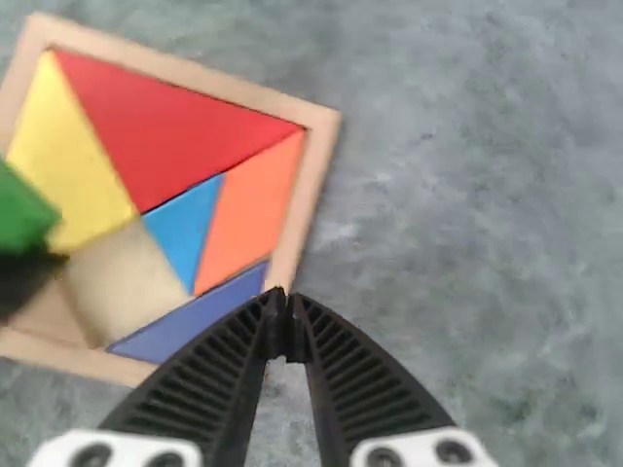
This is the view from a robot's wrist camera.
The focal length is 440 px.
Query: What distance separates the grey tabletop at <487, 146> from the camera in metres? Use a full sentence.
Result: The distance from the camera to the grey tabletop at <487, 146> comes out to 0.188 m.
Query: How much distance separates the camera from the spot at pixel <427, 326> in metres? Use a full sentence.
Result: The range from the camera to the spot at pixel <427, 326> is 0.182 m.
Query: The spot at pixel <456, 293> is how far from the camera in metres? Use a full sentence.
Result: From the look of it, the spot at pixel <456, 293> is 0.183 m from the camera.
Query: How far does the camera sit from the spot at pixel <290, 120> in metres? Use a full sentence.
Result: The z-distance from the camera to the spot at pixel <290, 120> is 0.170 m.
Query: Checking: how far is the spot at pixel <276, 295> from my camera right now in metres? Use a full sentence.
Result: From the look of it, the spot at pixel <276, 295> is 0.126 m from the camera.
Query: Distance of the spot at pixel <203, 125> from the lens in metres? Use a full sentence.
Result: The distance from the camera to the spot at pixel <203, 125> comes out to 0.165 m.
